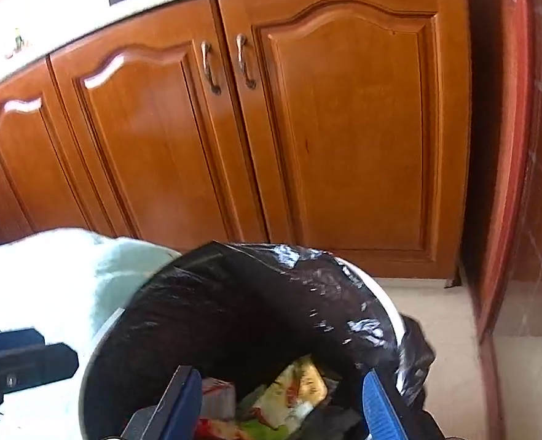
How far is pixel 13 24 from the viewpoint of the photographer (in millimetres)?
1245

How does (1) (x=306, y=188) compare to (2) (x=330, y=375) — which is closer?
(2) (x=330, y=375)

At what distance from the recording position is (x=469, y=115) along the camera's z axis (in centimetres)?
63.6

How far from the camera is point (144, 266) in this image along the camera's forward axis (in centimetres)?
40.0

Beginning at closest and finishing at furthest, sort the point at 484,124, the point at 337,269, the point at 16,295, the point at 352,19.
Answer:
the point at 337,269 → the point at 16,295 → the point at 352,19 → the point at 484,124

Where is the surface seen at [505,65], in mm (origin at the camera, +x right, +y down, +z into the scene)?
(433, -310, 576)

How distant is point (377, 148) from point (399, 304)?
1.307 ft

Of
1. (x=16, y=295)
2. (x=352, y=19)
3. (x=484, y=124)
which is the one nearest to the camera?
(x=16, y=295)

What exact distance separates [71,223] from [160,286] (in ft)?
3.137

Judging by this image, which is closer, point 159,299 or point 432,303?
point 159,299

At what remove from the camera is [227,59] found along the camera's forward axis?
0.699 metres

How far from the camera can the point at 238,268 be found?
0.915 feet

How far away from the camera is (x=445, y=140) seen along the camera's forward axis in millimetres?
678

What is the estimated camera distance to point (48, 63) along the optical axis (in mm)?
773

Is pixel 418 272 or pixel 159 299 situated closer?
pixel 159 299

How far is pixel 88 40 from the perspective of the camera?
722 mm

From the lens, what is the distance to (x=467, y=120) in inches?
25.28

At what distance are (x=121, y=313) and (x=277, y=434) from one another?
15.0 centimetres

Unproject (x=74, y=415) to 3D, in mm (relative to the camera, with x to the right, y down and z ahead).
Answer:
(-118, 111, 179)

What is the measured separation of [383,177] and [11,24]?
1.698 meters

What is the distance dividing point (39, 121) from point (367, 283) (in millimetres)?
1005

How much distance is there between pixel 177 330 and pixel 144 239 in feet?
2.619

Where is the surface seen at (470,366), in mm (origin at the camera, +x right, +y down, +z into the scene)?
(430, 301, 686)
